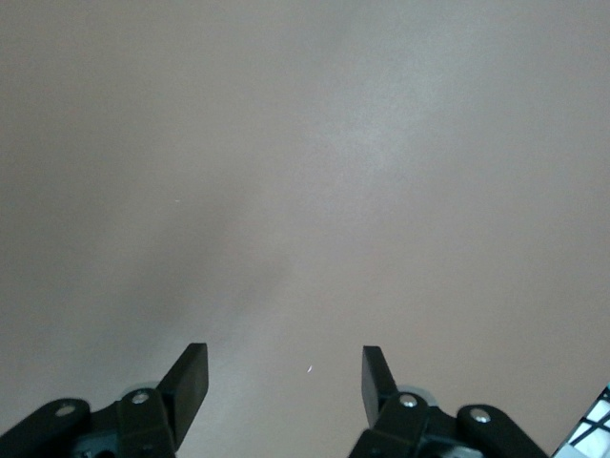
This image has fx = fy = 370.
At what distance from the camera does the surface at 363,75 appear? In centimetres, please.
39.2 cm.

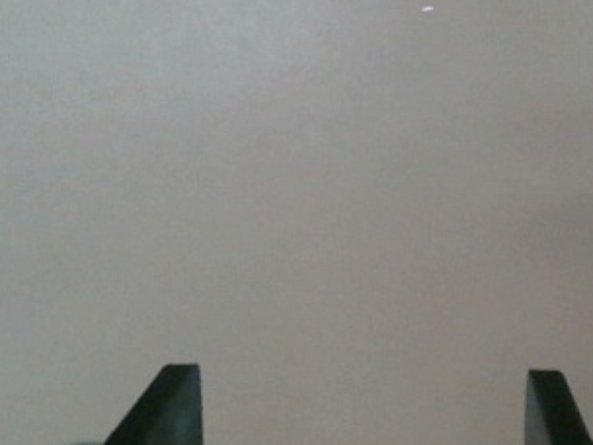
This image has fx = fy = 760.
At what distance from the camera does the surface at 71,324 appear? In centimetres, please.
68.7 cm.

